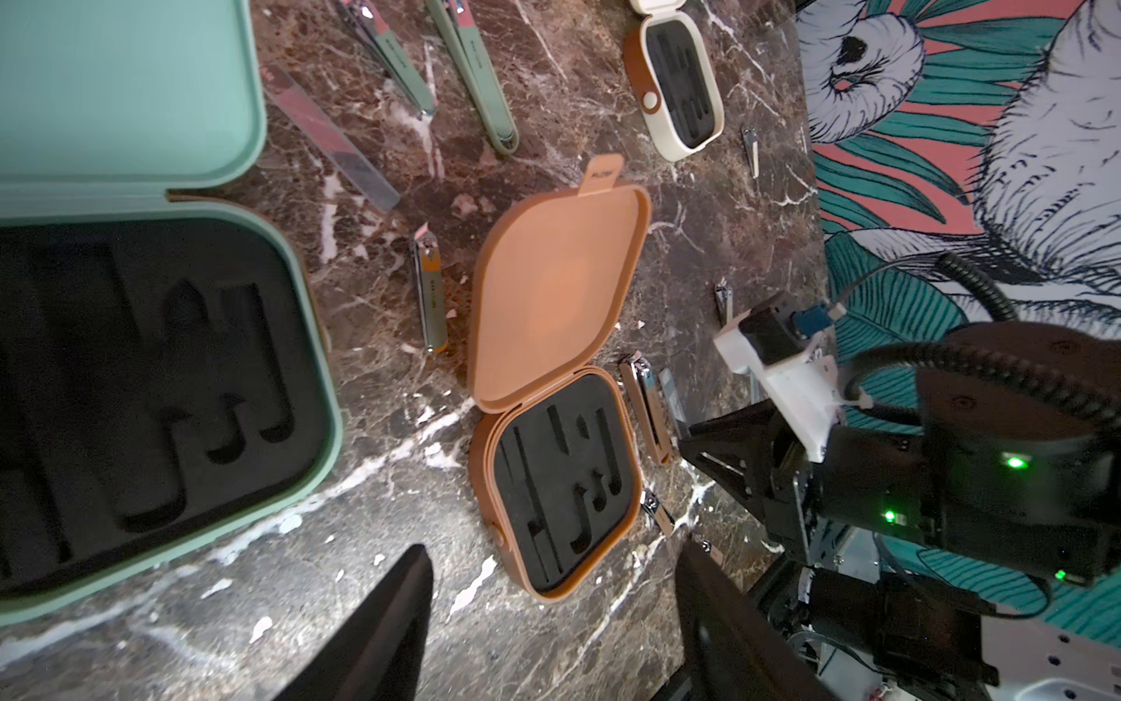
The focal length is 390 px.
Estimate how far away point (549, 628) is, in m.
0.239
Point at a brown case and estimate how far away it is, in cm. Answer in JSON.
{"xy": [558, 256], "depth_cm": 17.4}
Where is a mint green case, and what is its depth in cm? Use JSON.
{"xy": [130, 83], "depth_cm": 11.7}
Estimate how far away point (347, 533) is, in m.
0.175
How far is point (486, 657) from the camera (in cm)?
21.2
